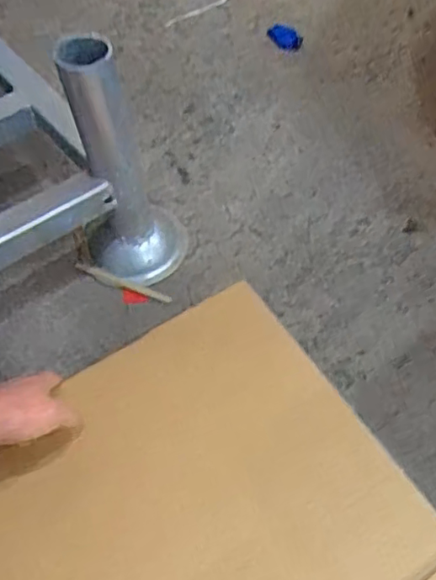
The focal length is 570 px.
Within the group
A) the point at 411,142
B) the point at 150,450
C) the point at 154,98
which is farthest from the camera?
the point at 154,98

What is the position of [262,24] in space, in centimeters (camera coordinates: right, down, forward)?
(8.6, -49.2, 109.0)

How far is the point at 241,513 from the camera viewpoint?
1.780 feet

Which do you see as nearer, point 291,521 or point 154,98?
point 291,521

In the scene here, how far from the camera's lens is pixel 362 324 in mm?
719

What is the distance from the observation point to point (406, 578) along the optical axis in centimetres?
48.6

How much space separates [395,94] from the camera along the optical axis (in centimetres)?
94.2

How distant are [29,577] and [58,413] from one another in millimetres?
151

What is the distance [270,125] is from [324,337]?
401mm

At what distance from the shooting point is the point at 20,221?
0.671m

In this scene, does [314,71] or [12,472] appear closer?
[12,472]

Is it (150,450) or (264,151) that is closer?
(150,450)

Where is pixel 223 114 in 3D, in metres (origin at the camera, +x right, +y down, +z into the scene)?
(0.013, -0.293, 0.985)

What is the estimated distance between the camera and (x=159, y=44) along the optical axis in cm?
108.4

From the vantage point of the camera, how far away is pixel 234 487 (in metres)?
0.558

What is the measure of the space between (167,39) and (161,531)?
0.857 metres

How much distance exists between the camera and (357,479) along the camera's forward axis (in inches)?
21.36

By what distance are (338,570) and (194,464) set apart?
0.173m

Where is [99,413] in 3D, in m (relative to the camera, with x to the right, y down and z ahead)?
(-0.122, 0.131, 0.613)

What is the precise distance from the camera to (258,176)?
88.3 centimetres

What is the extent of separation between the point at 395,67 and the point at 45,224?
0.659m

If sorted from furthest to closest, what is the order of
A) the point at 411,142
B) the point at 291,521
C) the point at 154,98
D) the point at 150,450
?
the point at 154,98
the point at 411,142
the point at 150,450
the point at 291,521

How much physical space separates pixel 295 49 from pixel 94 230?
0.540m
